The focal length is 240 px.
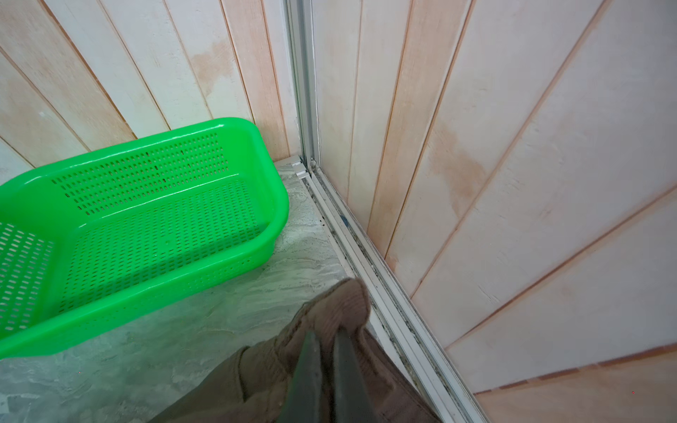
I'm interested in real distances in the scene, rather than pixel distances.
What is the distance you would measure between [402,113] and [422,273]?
0.19 meters

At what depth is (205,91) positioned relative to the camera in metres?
0.38

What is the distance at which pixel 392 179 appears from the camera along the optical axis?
0.992 feet

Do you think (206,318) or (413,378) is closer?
(413,378)

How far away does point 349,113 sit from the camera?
347mm

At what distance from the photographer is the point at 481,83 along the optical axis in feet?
0.55

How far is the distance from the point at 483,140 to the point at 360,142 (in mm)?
182

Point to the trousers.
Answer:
(329, 304)

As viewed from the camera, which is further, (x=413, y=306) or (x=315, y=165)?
(x=315, y=165)

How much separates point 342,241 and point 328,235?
0.03 metres

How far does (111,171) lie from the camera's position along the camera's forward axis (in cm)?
37.4

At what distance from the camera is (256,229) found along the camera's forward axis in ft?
1.23

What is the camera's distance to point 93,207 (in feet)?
1.28

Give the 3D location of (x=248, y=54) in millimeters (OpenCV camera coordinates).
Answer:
(-116, -225, 372)

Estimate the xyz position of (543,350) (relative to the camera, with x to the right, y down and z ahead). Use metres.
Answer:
(0.175, 0.106, 0.187)

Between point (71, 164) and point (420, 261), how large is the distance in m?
0.52

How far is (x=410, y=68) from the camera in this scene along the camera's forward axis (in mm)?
219

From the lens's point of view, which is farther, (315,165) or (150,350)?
(315,165)
